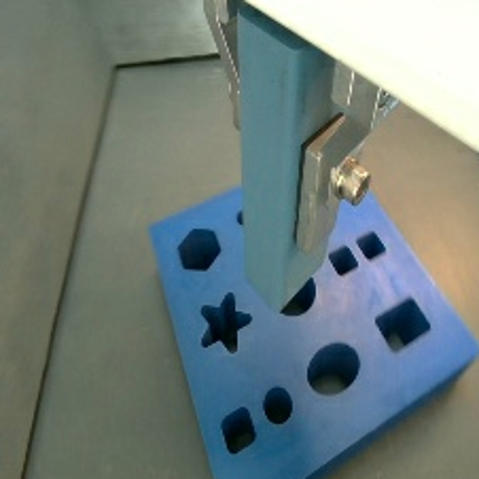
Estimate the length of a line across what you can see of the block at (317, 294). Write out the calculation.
Real size ≈ 22.6 cm
Opposite edges: (188, 385), (400, 236)
Size in pixels = sqrt((400 - 188)^2 + (385 - 236)^2) = 259 px
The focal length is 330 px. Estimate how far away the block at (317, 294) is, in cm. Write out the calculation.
Depth = focal length * real size / size in pixels = 330 * 22.6 / 259 = 28.8 cm
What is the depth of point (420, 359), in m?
0.272
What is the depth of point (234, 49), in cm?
11.6
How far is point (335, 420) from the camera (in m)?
0.251
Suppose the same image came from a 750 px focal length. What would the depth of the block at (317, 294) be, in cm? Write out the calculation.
Depth = focal length * real size / size in pixels = 750 * 22.6 / 259 = 65.4 cm
